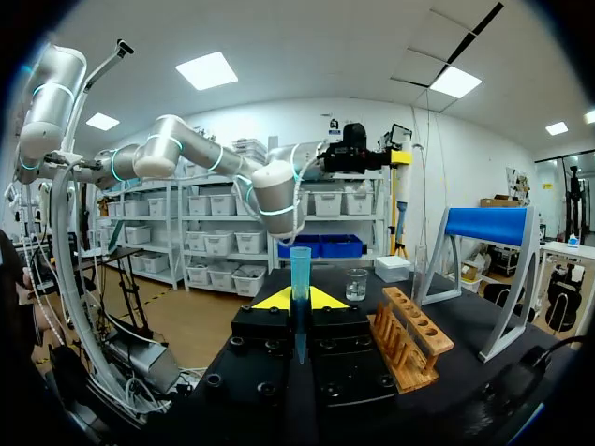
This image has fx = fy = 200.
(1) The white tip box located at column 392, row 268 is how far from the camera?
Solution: That's 629 millimeters.
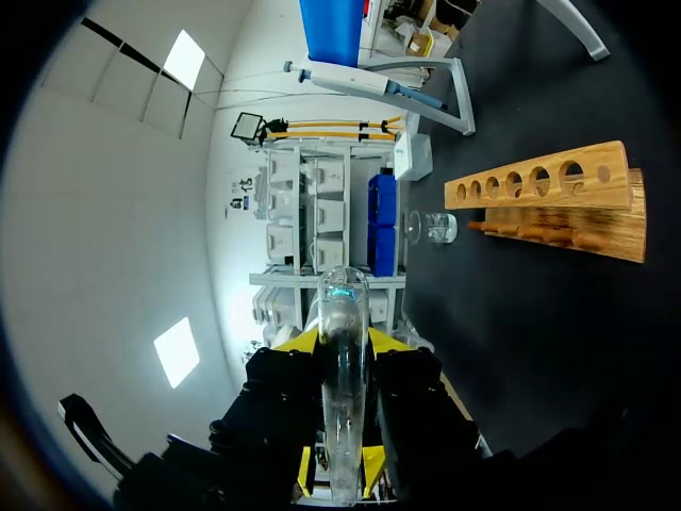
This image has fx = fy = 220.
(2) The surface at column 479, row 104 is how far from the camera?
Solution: That's 259 millimeters.
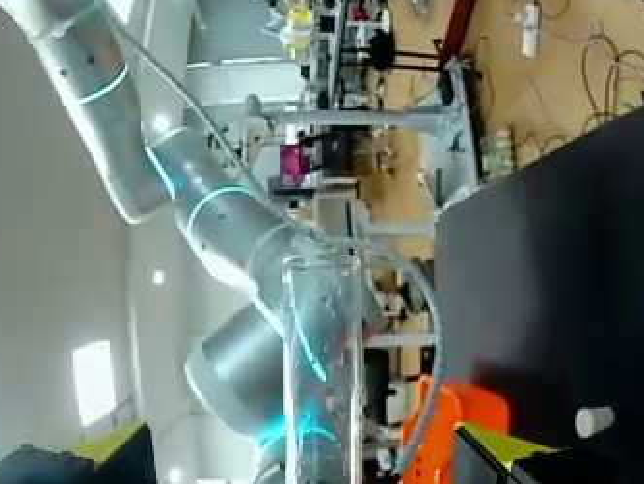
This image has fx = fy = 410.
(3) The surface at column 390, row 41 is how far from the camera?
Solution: That's 3701 millimeters.
